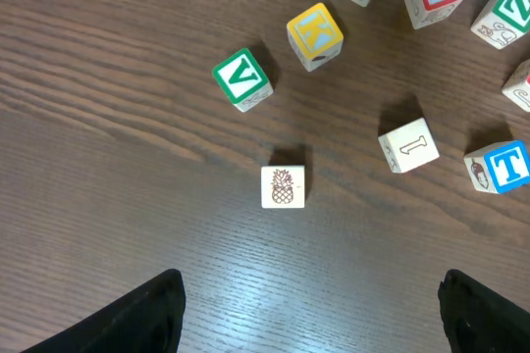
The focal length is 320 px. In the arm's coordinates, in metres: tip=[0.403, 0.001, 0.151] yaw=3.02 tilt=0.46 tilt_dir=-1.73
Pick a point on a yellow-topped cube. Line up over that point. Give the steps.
Yellow-topped cube: pixel (314, 34)
Where the gripper would land: (303, 219)
Offset right in the image ≈ 0.006 m
Offset up in the image ≈ 0.133 m
Image right, in the arm's axes = (cos(yaw), sin(yaw)) = (cos(3.02), sin(3.02)) = (-0.993, 0.121)
Image up, in the arm's axes = (-sin(yaw), cos(yaw)) = (-0.121, -0.993)
Move = offset right × image right + offset up × image up = 0.006 × (-0.993, 0.121) + 0.133 × (-0.121, -0.993) = (-0.022, -0.131) m
Goal = tip + move = (0.403, 0.001) + (-0.022, -0.131) = (0.381, -0.130) m
Distance to move = √((-0.022)² + (-0.131)²) = 0.133 m
Lined up before the move (within 0.02 m)? 0.133 ≥ 0.02, so no
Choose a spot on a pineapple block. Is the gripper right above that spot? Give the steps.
Pineapple block: pixel (282, 176)
Where the gripper would land: (303, 219)
Offset right in the image ≈ -0.015 m
Offset up in the image ≈ 0.033 m
Image right, in the arm's axes = (cos(yaw), sin(yaw)) = (cos(3.02), sin(3.02)) = (-0.993, 0.121)
Image up, in the arm's axes = (-sin(yaw), cos(yaw)) = (-0.121, -0.993)
Move = offset right × image right + offset up × image up = -0.015 × (-0.993, 0.121) + 0.033 × (-0.121, -0.993) = (0.011, -0.035) m
Goal = tip + move = (0.403, 0.001) + (0.011, -0.035) = (0.414, -0.034) m
Distance to move = √(0.011² + (-0.035)²) = 0.037 m
Lined up (within 0.02 m)? 0.037 ≥ 0.02, so no
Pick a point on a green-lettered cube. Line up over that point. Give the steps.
Green-lettered cube: pixel (242, 79)
Where the gripper would land: (303, 219)
Offset right in the image ≈ -0.044 m
Offset up in the image ≈ 0.101 m
Image right, in the arm's axes = (cos(yaw), sin(yaw)) = (cos(3.02), sin(3.02)) = (-0.993, 0.121)
Image up, in the arm's axes = (-sin(yaw), cos(yaw)) = (-0.121, -0.993)
Move = offset right × image right + offset up × image up = -0.044 × (-0.993, 0.121) + 0.101 × (-0.121, -0.993) = (0.031, -0.106) m
Goal = tip + move = (0.403, 0.001) + (0.031, -0.106) = (0.434, -0.105) m
Distance to move = √(0.031² + (-0.106)²) = 0.110 m
Lined up before the move (within 0.02 m)? 0.110 ≥ 0.02, so no
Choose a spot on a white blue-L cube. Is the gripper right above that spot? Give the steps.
White blue-L cube: pixel (500, 168)
Where the gripper would land: (303, 219)
Offset right in the image ≈ 0.138 m
Offset up in the image ≈ 0.042 m
Image right, in the arm's axes = (cos(yaw), sin(yaw)) = (cos(3.02), sin(3.02)) = (-0.993, 0.121)
Image up, in the arm's axes = (-sin(yaw), cos(yaw)) = (-0.121, -0.993)
Move = offset right × image right + offset up × image up = 0.138 × (-0.993, 0.121) + 0.042 × (-0.121, -0.993) = (-0.142, -0.025) m
Goal = tip + move = (0.403, 0.001) + (-0.142, -0.025) = (0.261, -0.024) m
Distance to move = √((-0.142)² + (-0.025)²) = 0.144 m
Lined up (within 0.02 m)? 0.144 ≥ 0.02, so no
